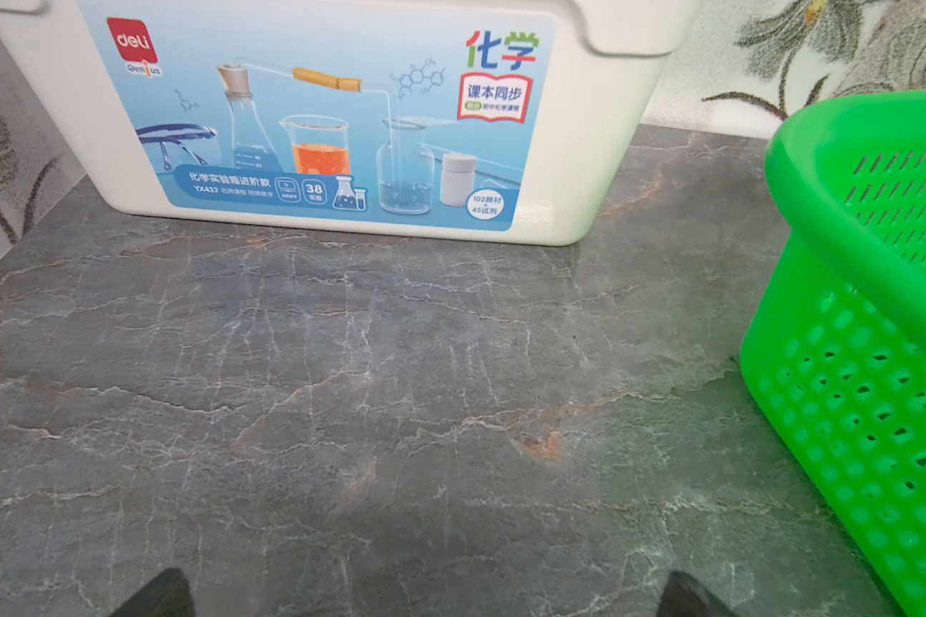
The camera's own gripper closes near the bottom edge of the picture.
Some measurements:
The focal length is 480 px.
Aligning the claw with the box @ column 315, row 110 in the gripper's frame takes 4 centimetres to the left and 7 centimetres up.
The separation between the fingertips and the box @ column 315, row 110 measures 18 centimetres.
